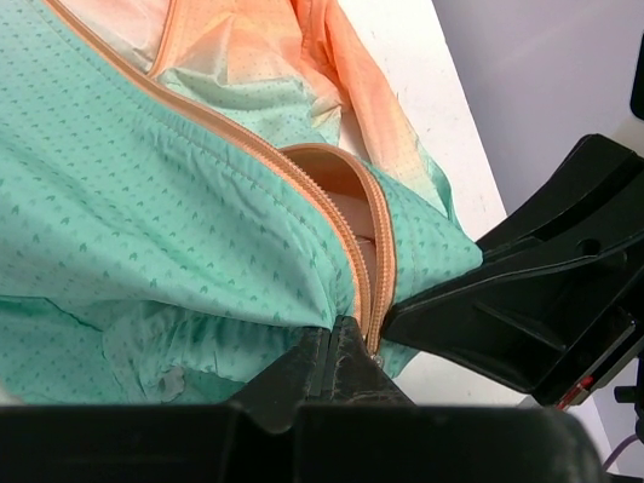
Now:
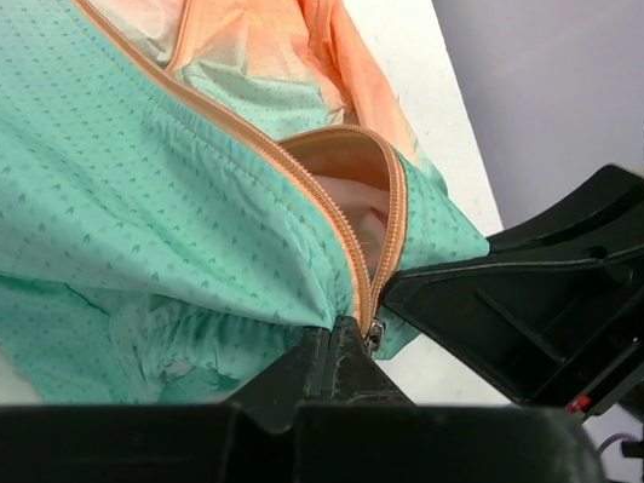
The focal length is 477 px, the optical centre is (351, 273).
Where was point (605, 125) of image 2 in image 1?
[612, 115]
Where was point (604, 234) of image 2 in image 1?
moved
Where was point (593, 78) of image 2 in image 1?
[599, 66]
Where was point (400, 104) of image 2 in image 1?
[399, 102]
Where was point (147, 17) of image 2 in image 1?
[132, 27]
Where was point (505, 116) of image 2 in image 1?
[508, 109]
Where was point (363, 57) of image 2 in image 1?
[359, 56]
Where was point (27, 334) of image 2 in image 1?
[17, 361]
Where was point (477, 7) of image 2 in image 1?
out of view
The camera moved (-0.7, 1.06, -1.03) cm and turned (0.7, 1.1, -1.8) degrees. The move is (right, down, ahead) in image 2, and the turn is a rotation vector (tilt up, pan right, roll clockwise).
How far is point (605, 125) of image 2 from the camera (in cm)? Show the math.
Same point in image 1: (612, 115)
Lens distortion: small
With the camera's turn undone = (612, 115) rotated by (-0.7, -1.1, 1.8) degrees = (604, 131)
Shift in y = 131 − 125 = 6 px, too small to triangulate
Estimated depth ≈ 64.3 cm
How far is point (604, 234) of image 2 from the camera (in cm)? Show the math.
Same point in image 1: it moved, so can't triangulate
Estimated depth ≈ 18.0 cm
